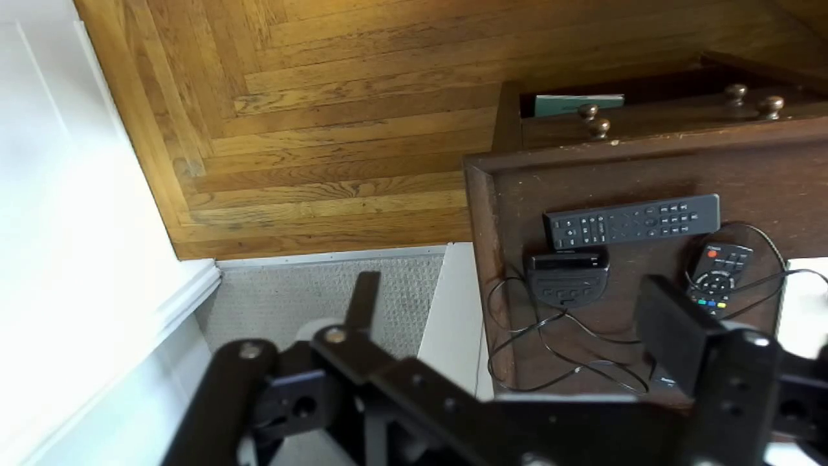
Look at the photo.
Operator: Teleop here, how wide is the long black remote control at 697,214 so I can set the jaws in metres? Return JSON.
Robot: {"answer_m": 0.042}
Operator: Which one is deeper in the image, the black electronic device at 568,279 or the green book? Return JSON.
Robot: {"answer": "green book"}
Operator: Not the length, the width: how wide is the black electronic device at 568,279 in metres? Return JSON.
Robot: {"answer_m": 0.091}
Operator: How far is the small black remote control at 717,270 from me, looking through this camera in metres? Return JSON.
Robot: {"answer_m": 0.531}
